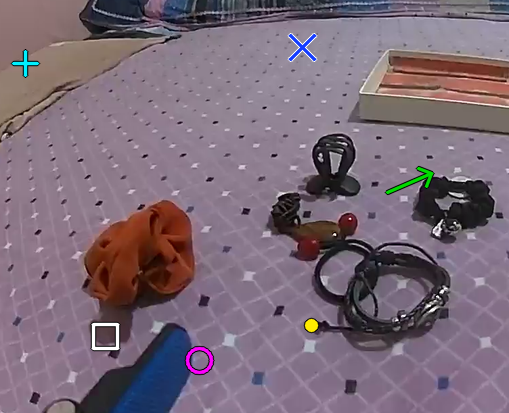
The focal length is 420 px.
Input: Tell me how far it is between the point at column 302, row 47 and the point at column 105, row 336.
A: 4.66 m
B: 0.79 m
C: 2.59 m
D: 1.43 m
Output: B
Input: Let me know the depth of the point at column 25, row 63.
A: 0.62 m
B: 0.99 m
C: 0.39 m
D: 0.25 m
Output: B
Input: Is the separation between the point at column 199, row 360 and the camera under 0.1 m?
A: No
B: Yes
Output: A
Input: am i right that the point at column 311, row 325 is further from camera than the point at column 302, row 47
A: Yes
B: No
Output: B
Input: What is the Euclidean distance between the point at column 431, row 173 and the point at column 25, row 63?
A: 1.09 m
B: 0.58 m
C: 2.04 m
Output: A
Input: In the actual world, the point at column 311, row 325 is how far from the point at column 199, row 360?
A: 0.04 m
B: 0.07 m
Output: B
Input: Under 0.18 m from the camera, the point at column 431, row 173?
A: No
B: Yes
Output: A
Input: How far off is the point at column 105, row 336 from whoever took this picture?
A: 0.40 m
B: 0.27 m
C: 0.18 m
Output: B
